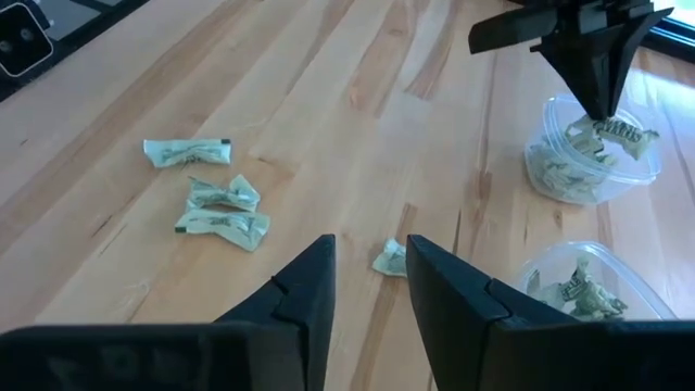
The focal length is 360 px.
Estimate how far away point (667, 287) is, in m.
0.275
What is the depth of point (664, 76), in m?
0.460
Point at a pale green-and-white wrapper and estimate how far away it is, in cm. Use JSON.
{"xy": [242, 227], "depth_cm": 23.4}
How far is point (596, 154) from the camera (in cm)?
27.5
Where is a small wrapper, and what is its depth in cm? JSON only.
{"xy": [169, 152], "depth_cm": 25.8}
